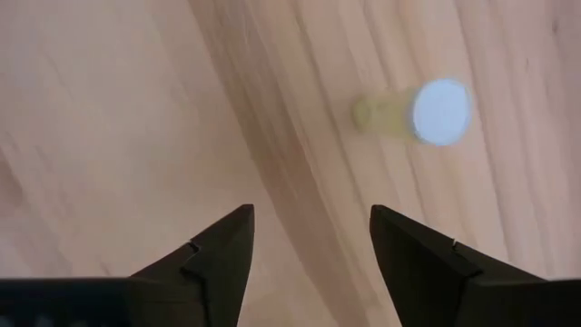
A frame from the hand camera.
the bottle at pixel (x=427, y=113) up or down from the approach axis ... Up.
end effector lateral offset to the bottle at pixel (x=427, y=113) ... 1.7 inches to the right.
